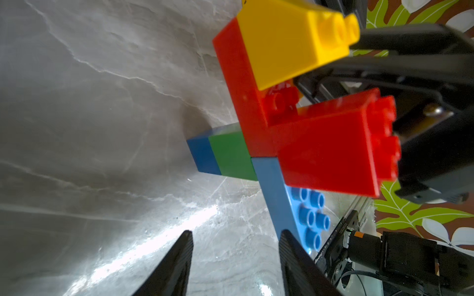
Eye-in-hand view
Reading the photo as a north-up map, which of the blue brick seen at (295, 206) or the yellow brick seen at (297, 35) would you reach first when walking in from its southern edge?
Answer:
the blue brick
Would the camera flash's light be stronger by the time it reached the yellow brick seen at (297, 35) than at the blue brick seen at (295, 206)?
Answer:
yes
